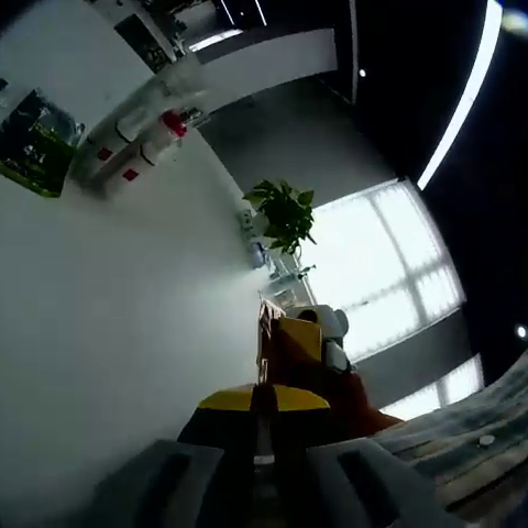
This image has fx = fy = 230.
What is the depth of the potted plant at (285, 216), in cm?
110.3
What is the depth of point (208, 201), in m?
0.689
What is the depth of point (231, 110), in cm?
283.1
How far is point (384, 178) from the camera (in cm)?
229.0
